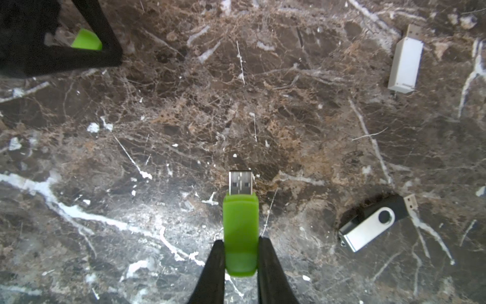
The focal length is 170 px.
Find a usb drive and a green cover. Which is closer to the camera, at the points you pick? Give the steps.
Usb drive: at (375, 219), depth ≈ 14.3 cm
Green cover: at (240, 205), depth ≈ 8.6 cm
Depths: 8.6 < 14.3
Closer: green cover
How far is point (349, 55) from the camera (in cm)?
15.2
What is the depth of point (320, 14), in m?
0.151
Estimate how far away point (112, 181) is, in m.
0.142
